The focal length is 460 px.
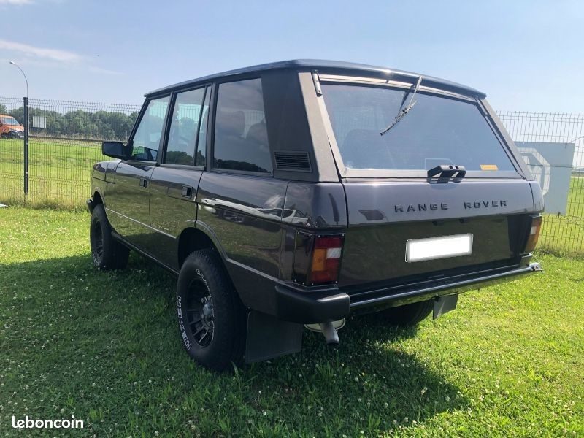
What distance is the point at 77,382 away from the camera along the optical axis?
9.63 feet

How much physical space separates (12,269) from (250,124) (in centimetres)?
393

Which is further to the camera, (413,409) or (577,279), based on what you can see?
(577,279)

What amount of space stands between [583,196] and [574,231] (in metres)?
1.18

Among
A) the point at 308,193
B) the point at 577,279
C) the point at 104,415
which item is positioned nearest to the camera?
the point at 308,193

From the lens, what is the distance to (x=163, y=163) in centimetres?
380

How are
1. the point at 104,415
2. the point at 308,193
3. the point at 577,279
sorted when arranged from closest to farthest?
1. the point at 308,193
2. the point at 104,415
3. the point at 577,279

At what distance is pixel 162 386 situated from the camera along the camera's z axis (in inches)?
114

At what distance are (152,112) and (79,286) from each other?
6.32 feet

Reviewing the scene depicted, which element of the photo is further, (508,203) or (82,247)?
(82,247)

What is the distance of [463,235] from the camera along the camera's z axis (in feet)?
8.99

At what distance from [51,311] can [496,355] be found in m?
3.70

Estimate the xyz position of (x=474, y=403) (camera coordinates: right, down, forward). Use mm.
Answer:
(1129, 1142, 2871)

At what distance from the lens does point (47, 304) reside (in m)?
4.21

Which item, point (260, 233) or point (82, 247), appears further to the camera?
point (82, 247)

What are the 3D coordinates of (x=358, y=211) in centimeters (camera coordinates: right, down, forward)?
(33, -4, 227)

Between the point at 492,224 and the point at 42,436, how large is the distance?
9.22 feet

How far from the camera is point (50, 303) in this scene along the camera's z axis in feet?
13.9

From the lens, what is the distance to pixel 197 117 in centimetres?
340

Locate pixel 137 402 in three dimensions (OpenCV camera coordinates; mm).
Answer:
(-906, 1077, 2719)

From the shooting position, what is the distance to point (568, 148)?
23.8ft

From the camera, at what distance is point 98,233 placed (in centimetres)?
549

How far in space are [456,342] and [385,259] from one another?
1706mm
